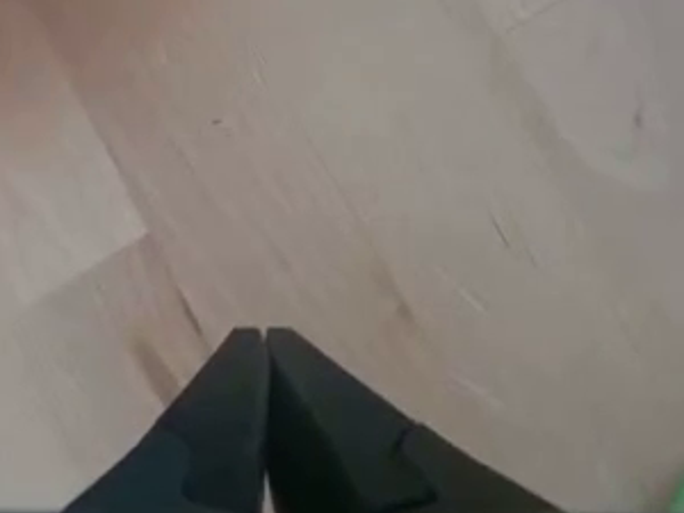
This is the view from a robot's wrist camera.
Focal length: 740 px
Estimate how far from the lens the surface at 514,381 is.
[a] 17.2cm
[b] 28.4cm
[a] 17.2cm
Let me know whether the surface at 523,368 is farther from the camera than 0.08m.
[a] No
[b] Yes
[b] Yes
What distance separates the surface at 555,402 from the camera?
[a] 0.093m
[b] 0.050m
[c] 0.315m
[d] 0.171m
[d] 0.171m
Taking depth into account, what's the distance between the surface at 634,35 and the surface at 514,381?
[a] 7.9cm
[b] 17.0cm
[a] 7.9cm
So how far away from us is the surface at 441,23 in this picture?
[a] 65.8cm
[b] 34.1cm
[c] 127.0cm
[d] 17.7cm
[d] 17.7cm
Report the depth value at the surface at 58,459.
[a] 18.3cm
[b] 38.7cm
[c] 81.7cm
[a] 18.3cm
